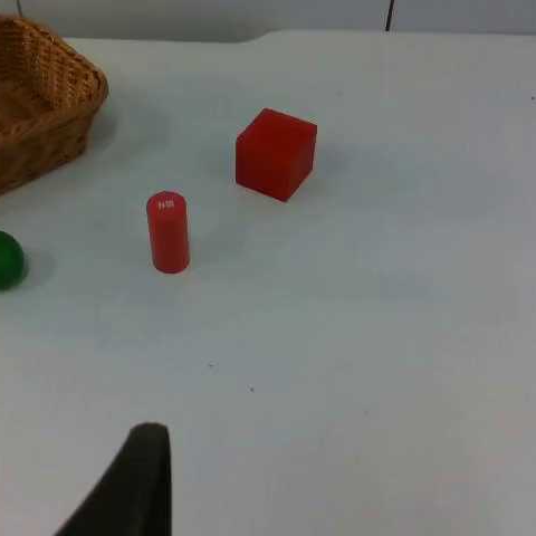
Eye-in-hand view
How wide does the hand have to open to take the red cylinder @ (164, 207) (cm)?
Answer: ~2.8 cm
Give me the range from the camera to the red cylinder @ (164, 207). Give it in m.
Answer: ~0.482 m
